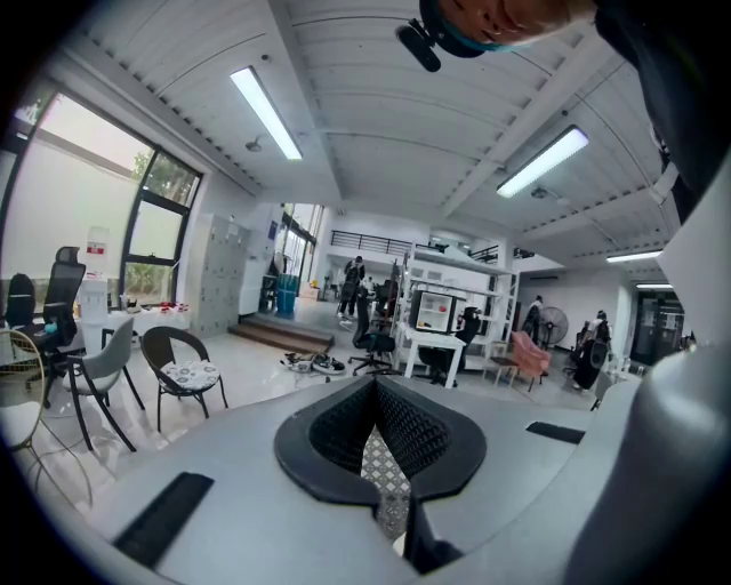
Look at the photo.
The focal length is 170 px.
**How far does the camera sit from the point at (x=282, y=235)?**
4.54 meters

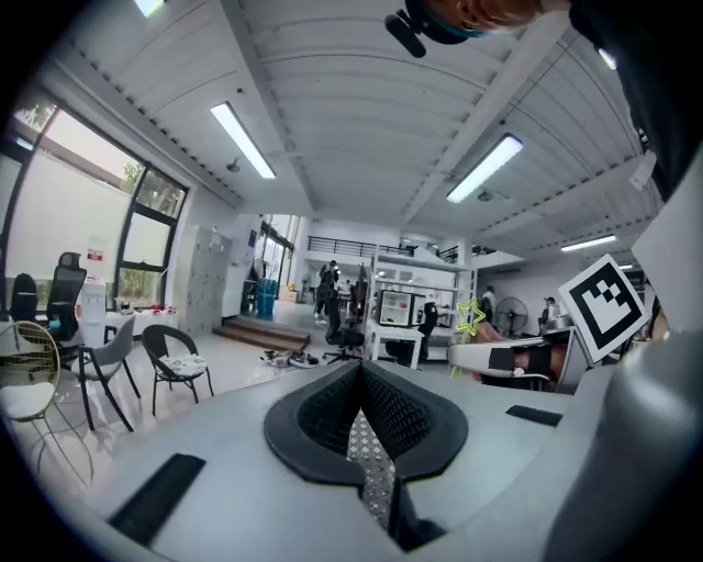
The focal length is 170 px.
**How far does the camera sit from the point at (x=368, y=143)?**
1.63 meters

